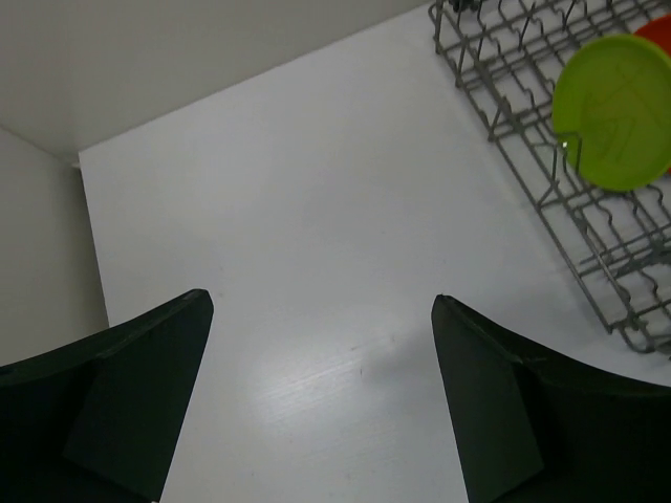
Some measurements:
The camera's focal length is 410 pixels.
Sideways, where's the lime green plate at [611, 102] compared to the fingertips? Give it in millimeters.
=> right by 276 millimeters
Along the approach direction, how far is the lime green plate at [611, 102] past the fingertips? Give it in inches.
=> around 11.5 inches
